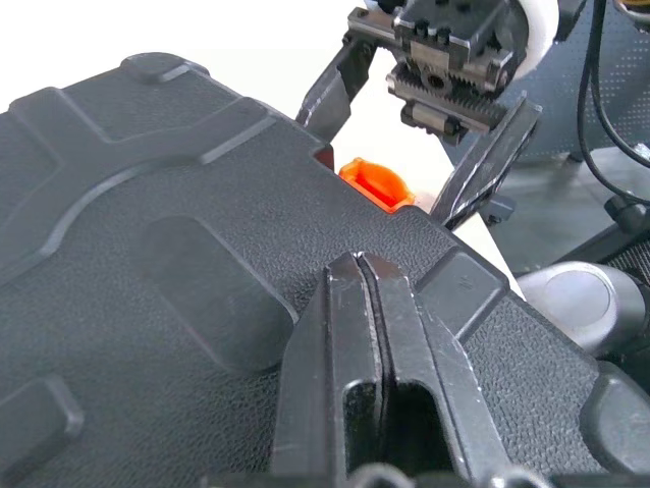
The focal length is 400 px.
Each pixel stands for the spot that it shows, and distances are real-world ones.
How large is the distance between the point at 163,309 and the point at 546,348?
4.38 inches

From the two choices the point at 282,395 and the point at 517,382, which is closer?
the point at 282,395

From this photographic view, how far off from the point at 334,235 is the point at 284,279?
2.3cm

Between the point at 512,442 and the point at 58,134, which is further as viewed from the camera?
the point at 58,134

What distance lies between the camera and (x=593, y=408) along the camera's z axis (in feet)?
0.343

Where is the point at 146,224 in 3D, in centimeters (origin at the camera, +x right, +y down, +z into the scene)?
(-5.4, -0.6, 12.1)

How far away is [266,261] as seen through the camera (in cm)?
12.4

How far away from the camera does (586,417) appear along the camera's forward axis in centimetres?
10.3

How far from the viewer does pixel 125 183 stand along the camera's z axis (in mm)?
126

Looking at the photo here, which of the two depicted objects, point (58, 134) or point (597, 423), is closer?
point (597, 423)

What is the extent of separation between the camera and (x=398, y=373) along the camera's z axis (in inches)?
2.43

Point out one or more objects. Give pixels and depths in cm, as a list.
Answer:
- textured lid [153, 285]: 11.6 cm

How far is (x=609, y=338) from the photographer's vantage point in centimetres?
33.5

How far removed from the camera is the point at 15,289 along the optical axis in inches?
4.36

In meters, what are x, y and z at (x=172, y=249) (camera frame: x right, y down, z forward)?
(-0.046, 0.002, 0.120)

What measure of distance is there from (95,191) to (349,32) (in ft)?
0.410

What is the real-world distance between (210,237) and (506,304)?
0.091m

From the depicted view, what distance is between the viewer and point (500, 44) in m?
0.152
